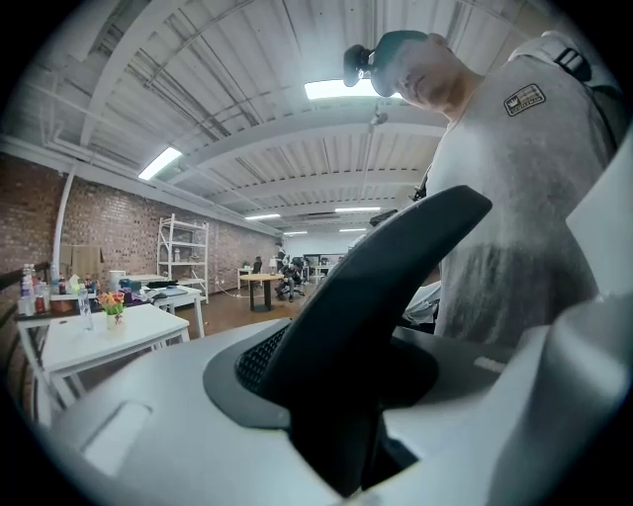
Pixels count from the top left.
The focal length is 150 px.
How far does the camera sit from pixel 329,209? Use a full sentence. From the look of it, pixel 329,209 is 4.67 meters from the camera.
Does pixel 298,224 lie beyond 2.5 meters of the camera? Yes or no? yes
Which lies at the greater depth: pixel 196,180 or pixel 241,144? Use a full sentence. Given pixel 196,180 and pixel 241,144, the farther one from the lens is pixel 196,180.
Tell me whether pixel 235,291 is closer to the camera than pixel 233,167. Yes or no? no
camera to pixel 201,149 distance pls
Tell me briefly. Pixel 201,149 appears at a camera distance of 1.86 meters.
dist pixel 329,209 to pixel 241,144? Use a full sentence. Measured in 3D, the distance from pixel 329,209 to pixel 241,144 is 3.32 meters.
